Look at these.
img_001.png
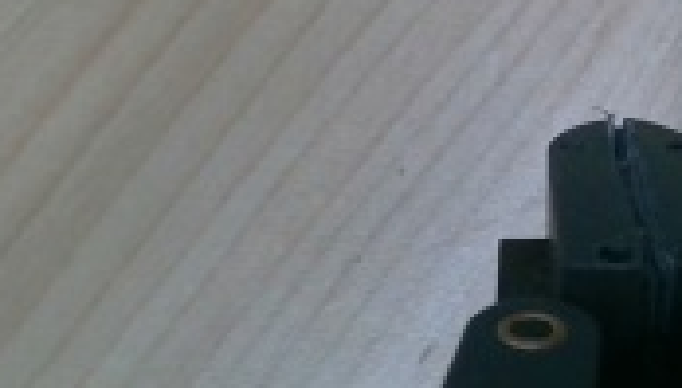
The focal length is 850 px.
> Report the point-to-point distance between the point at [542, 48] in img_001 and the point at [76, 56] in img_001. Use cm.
8.4 cm.
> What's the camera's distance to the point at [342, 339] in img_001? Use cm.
13.9 cm.
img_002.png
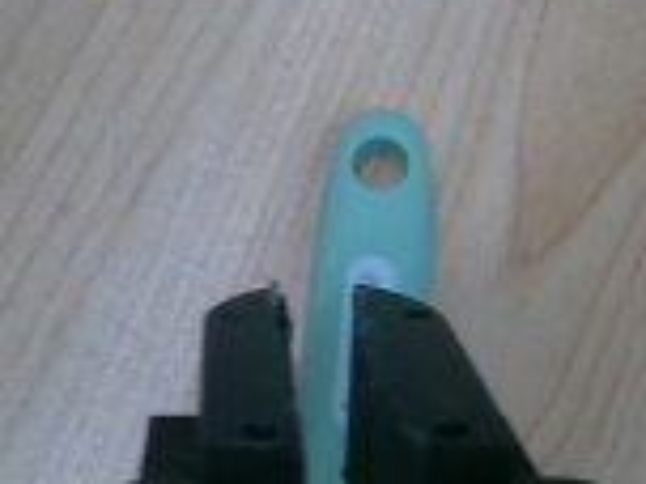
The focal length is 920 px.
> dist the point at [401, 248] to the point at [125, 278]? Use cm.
4.0 cm.
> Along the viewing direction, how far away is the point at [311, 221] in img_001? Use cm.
14.4 cm.
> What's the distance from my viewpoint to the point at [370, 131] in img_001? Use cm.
14.5 cm.
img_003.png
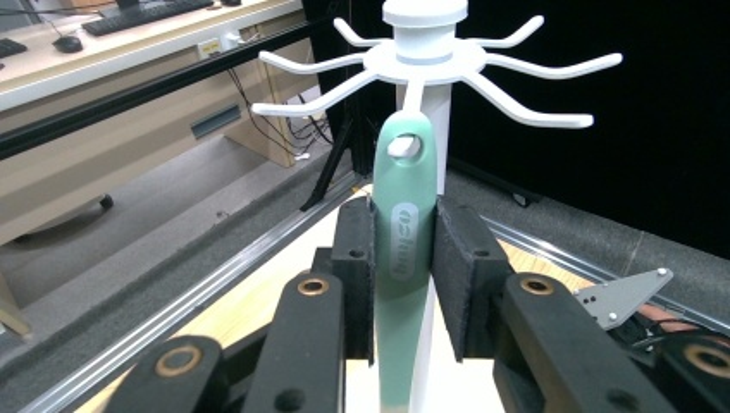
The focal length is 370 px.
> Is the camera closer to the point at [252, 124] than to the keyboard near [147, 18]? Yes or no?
No.
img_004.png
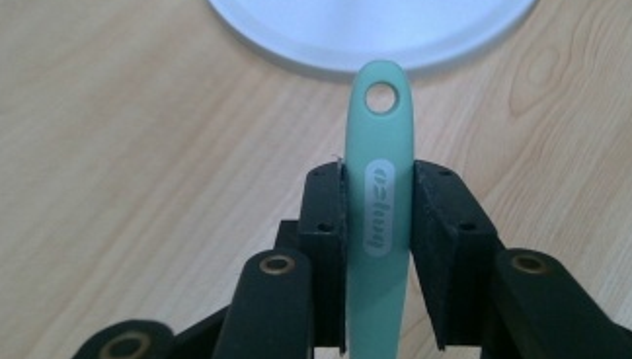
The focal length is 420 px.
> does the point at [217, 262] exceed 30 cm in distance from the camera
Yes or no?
No.
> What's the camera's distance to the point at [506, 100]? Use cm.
19.9 cm.
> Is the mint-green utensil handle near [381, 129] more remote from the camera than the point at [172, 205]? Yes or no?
No.
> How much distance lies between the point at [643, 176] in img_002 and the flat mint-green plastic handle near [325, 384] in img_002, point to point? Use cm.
5.9 cm.
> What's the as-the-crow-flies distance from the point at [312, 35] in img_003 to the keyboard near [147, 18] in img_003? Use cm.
58.7 cm.
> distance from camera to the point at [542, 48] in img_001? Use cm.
13.9 cm.
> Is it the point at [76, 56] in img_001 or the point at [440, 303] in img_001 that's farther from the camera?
The point at [76, 56] in img_001.
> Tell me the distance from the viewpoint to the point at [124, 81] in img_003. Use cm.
113.8 cm.
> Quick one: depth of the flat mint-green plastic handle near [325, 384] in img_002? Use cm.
11.0 cm.
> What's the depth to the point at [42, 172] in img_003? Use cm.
108.7 cm.
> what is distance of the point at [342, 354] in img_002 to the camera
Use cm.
11.0 cm.
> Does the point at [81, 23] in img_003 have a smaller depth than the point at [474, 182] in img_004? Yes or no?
No.
